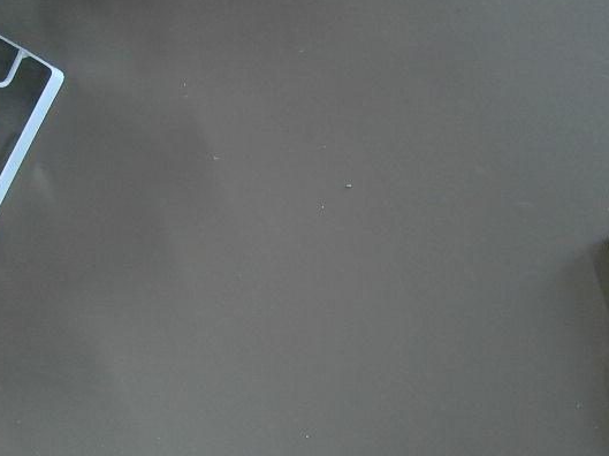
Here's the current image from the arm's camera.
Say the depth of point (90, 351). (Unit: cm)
35.0 cm
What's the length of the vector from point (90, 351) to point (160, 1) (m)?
0.230 m
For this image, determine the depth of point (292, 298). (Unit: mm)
344 mm
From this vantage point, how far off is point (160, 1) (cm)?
33.4 cm
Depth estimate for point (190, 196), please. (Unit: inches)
13.4 in
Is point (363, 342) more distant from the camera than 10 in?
yep
